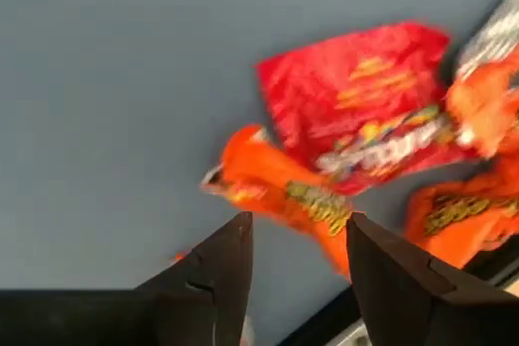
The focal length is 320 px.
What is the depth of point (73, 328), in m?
0.035
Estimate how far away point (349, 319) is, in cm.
17.7
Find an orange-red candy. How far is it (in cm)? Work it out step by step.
Position in the image: (465, 215)
Opposite edges: (468, 181), (501, 244)
Apparent size = √((501 - 468)² + (244 - 181)²) = 71 px
Actual size ≈ 3.0 cm
Depth = focal length × actual size / apparent size = 320 × 3.0 / 71 = 13.5 cm
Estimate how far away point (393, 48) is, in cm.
11.9
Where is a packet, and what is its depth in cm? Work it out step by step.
Position in the image: (353, 91)
Opposite edges: (280, 136), (443, 85)
Apparent size = √((443 - 280)² + (136 - 85)²) = 171 px
Actual size ≈ 6.7 cm
Depth = focal length × actual size / apparent size = 320 × 6.7 / 171 = 12.5 cm
